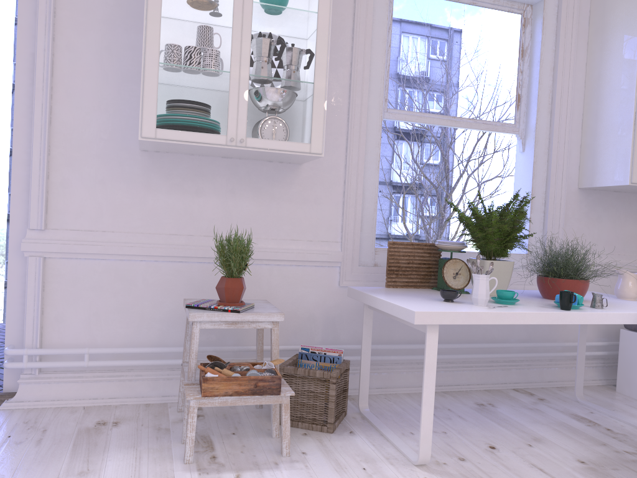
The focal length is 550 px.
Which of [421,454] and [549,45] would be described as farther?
[549,45]

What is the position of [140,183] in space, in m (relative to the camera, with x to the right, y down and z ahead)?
(-0.87, -0.27, 2.71)

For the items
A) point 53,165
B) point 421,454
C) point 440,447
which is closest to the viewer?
point 421,454

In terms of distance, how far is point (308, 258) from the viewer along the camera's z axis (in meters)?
2.95

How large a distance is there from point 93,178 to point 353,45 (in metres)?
1.51

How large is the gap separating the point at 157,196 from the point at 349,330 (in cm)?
125

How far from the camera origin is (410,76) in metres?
3.26

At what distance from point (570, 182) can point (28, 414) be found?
324cm

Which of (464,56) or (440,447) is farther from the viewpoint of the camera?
(464,56)

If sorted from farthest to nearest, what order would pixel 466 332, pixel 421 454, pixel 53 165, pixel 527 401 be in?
pixel 466 332, pixel 527 401, pixel 53 165, pixel 421 454

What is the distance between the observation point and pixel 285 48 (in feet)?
8.16

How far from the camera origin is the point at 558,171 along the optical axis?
11.2 feet

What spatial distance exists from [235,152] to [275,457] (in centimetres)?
135

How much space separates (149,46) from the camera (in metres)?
2.32

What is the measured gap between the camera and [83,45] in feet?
8.56

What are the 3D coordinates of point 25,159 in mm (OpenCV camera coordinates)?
(-1383, -377, 2600)

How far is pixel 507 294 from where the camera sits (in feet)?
7.80

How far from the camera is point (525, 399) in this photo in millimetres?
3095

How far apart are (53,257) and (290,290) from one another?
1173mm

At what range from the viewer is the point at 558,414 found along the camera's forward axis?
9.44 feet

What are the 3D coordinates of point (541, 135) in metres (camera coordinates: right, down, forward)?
(1.38, -0.64, 3.41)

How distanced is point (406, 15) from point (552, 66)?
97 centimetres

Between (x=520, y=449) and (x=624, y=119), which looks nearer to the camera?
(x=520, y=449)
